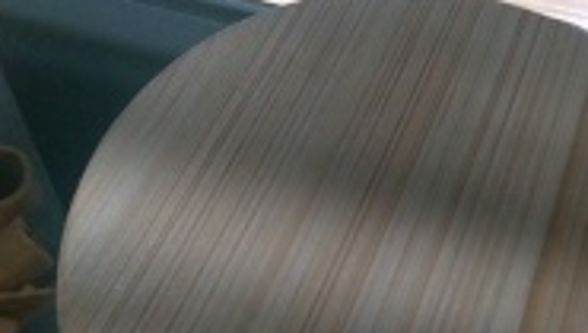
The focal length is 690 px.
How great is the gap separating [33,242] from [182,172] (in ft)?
0.293

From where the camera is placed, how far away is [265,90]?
2.76 inches

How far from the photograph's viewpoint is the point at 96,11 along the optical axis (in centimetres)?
23.7

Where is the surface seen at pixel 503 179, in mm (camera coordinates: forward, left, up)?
(63, -19, -1)

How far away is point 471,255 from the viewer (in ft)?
0.190

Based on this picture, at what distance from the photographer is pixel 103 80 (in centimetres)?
21.9

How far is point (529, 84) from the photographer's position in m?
0.069

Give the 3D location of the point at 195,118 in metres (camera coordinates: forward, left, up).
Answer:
(0.069, 0.009, 0.004)

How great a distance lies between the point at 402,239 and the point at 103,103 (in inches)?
6.69

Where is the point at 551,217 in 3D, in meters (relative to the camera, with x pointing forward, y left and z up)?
(0.060, -0.023, -0.005)

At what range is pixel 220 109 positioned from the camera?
0.069 meters

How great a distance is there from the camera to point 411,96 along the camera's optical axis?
69mm

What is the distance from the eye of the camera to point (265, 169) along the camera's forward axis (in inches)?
2.54

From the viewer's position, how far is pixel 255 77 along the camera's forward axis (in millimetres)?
71

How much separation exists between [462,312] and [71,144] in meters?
0.169
